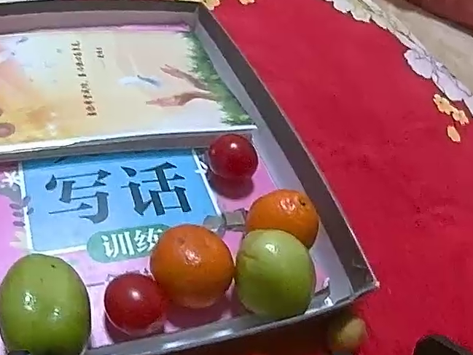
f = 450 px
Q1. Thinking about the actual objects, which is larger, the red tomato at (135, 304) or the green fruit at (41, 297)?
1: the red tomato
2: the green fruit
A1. 2: the green fruit

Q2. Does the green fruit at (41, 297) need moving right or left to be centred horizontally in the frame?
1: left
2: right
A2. 2: right

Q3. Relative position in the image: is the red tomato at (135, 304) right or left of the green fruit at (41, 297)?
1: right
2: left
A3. 1: right

